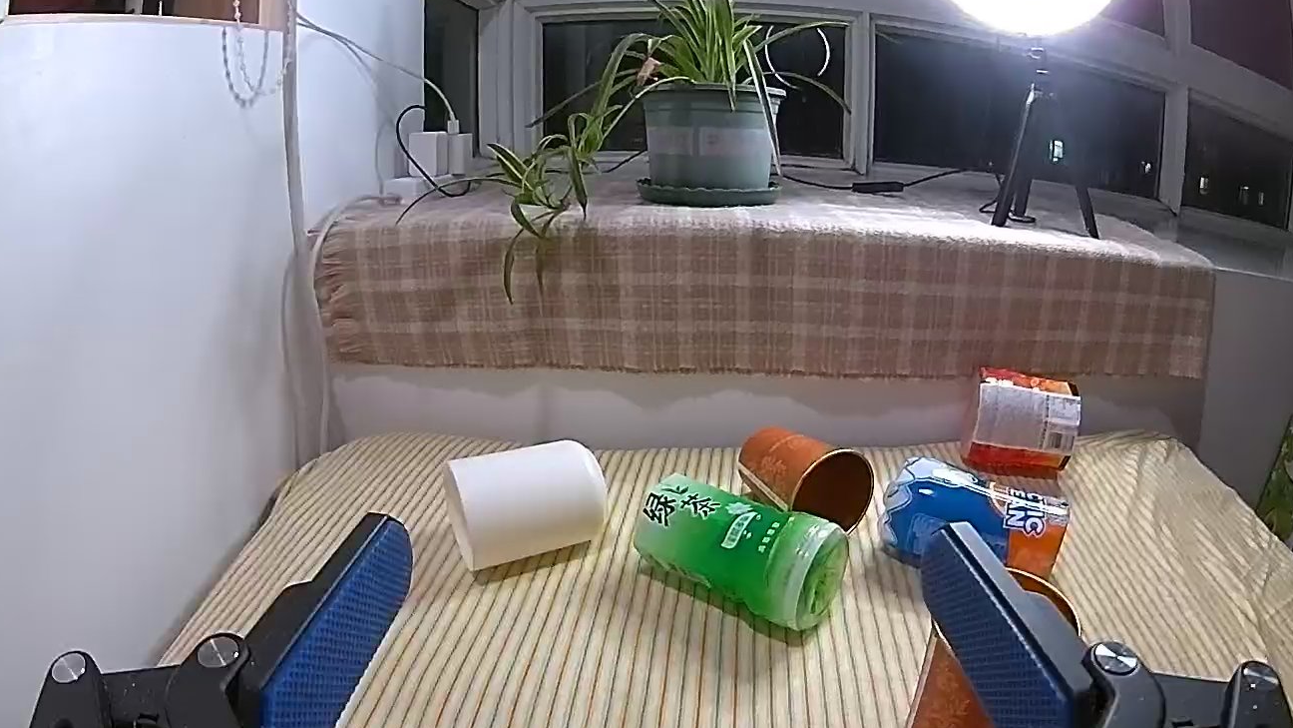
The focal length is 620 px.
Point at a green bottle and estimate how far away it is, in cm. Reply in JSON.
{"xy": [777, 562], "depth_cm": 30.7}
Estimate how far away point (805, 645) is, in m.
0.314
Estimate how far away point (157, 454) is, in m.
0.324
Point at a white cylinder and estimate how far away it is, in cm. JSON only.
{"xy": [539, 499], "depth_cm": 36.9}
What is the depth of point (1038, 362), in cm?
51.1
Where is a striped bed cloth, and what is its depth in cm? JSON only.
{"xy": [572, 697], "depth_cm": 28.0}
